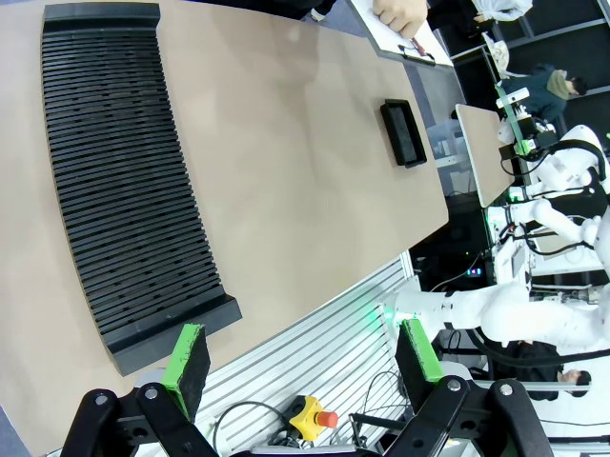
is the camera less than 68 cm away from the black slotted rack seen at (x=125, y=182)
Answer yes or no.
yes
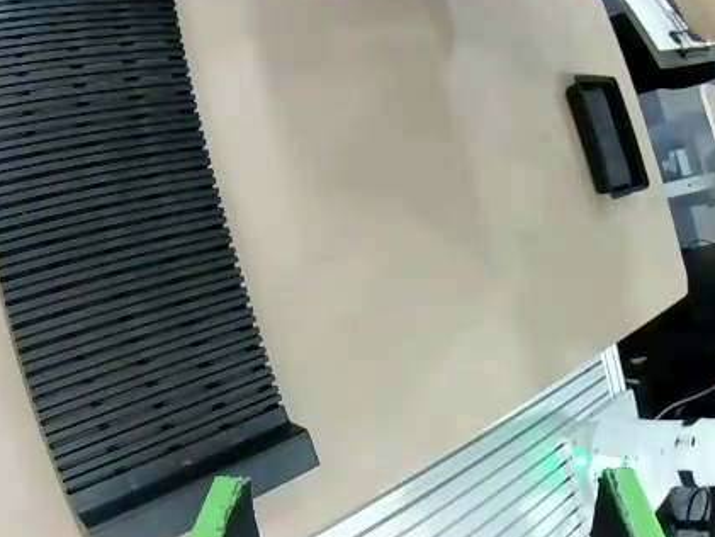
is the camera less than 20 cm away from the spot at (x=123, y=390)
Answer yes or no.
no
